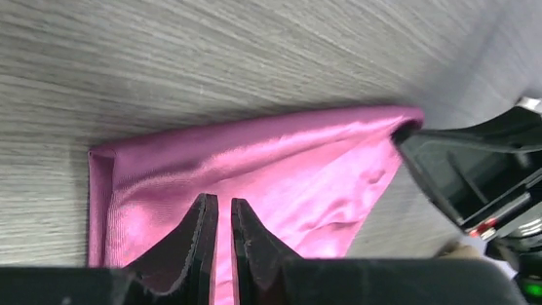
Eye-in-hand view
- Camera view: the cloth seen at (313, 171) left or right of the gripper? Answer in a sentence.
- The cloth seen at (313, 171) lies to the gripper's right.
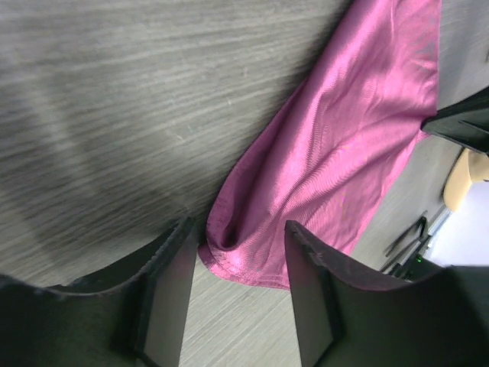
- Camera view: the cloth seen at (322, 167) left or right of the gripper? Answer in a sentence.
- The cloth seen at (322, 167) lies to the gripper's right.
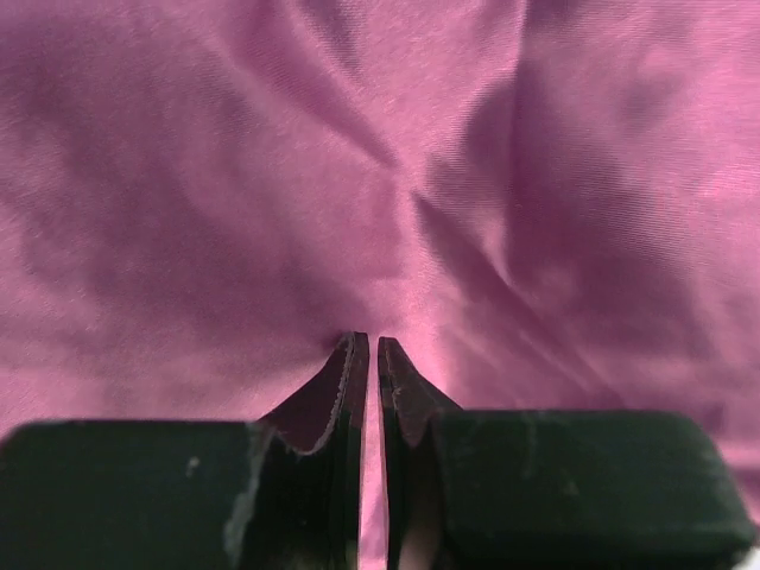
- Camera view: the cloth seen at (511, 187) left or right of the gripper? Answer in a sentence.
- The cloth seen at (511, 187) lies to the gripper's right.
